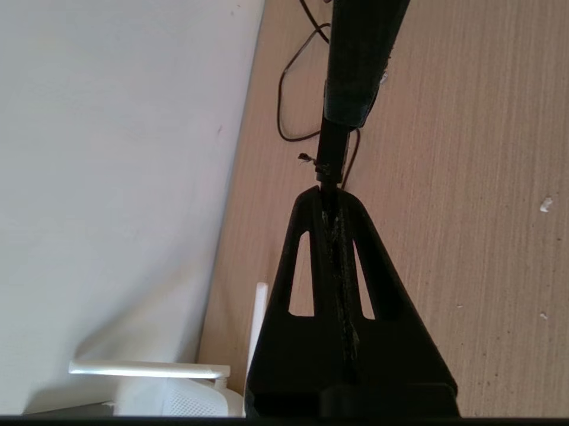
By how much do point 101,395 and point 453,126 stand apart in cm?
45.1

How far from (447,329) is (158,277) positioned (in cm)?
32.3

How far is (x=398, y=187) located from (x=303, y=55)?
230mm

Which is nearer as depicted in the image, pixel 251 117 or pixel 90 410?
pixel 90 410

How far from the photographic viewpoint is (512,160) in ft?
0.958

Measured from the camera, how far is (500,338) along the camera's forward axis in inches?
10.84

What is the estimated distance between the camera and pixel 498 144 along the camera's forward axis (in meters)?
0.301

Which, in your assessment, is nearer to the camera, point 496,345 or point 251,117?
point 496,345

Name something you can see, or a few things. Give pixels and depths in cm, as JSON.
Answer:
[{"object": "router", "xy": [151, 390], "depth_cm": 45.7}]

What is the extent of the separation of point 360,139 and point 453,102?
9.4 cm

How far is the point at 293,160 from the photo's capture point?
452 millimetres

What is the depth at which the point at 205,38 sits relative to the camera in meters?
0.501

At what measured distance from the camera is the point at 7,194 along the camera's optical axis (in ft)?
1.194

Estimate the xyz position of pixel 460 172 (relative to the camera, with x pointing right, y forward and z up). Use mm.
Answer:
(148, 318, 34)

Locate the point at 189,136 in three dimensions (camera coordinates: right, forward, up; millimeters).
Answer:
(-117, 488, 97)

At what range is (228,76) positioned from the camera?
0.526 m

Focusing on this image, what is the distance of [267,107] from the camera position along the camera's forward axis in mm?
505

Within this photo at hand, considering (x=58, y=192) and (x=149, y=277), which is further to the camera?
(x=149, y=277)
